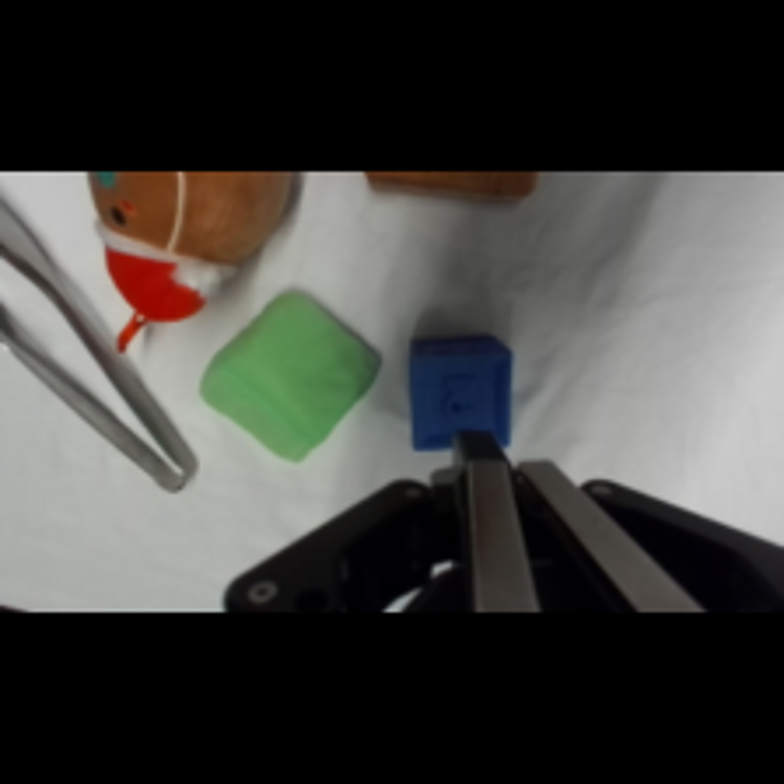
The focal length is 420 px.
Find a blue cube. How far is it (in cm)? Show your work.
Position in the image: (460, 386)
Opposite edges: (411, 393), (509, 393)
Apparent size = 509 - 411 = 98 px
Real size ≈ 5.4 cm
Depth = focal length * real size / apparent size = 420 * 5.4 / 98 = 23.1 cm
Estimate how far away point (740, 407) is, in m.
0.286
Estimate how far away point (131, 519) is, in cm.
32.9
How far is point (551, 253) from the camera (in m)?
0.261
